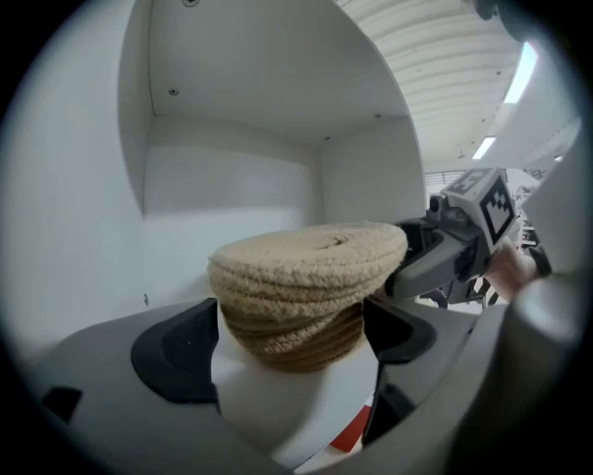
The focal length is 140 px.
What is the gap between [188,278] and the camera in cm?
18.2

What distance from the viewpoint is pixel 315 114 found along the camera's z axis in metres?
0.213

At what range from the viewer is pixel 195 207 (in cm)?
18.5

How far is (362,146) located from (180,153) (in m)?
0.342

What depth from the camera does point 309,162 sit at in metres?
0.324

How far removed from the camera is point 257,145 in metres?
0.236

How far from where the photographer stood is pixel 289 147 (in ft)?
0.928

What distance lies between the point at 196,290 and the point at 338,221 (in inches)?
13.11

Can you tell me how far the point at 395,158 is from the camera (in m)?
0.215

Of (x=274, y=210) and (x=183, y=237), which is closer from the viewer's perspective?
(x=183, y=237)

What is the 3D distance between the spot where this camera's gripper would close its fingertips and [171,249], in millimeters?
201

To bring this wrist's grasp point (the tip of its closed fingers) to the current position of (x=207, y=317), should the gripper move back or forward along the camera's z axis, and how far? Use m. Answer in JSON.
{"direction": "back", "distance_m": 0.037}

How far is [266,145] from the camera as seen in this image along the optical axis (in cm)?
24.9

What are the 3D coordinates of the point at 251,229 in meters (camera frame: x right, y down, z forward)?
(-0.080, -0.010, 0.248)

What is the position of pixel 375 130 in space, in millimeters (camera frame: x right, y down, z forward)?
(165, -216, 225)

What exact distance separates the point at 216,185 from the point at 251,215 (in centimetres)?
8.0

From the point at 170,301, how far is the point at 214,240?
12.2 centimetres

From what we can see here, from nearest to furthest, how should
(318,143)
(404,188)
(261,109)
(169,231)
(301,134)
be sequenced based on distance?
(169,231)
(261,109)
(404,188)
(301,134)
(318,143)

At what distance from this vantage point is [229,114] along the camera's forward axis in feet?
0.602

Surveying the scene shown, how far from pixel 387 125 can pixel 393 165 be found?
85 mm

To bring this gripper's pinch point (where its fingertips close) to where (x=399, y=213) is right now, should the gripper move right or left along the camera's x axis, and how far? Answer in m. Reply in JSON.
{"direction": "right", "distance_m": 0.192}

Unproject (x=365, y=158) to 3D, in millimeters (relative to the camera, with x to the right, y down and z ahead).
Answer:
(150, -165, 260)

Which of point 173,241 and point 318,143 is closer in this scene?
point 173,241

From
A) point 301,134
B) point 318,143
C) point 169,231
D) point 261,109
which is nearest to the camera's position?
point 169,231

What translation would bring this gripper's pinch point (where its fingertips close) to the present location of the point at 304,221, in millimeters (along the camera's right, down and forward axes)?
(13, -86, 217)

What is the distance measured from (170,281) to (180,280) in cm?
1.6

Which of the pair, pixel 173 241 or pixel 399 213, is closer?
pixel 173 241
